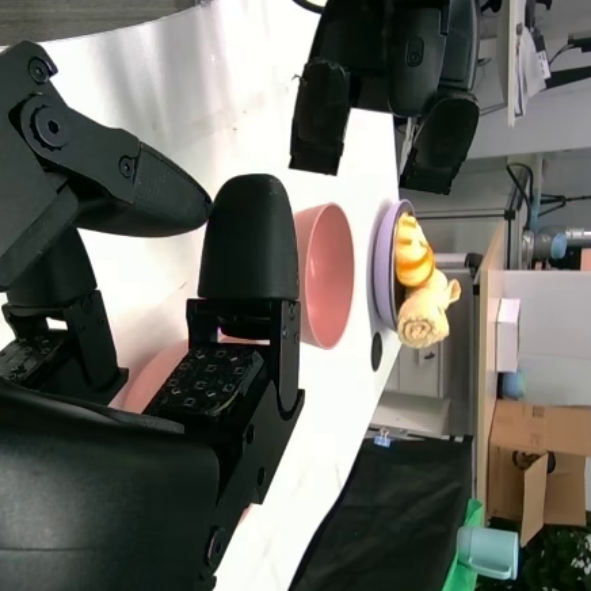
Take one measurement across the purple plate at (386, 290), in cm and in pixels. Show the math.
Actual span ≈ 15.5 cm
Opposite edges: (382, 317), (395, 203)
Apparent span = √((395 − 382)² + (317 − 203)²) = 115 px
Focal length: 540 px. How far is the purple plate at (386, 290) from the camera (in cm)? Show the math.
Depth = focal length × actual span ÷ apparent span = 540 × 15.5 ÷ 115 = 72.8 cm
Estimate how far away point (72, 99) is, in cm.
26.7
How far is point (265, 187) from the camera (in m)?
0.14
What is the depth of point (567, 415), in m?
1.69
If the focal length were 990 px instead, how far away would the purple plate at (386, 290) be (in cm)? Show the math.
Depth = focal length × actual span ÷ apparent span = 990 × 15.5 ÷ 115 = 133.4 cm
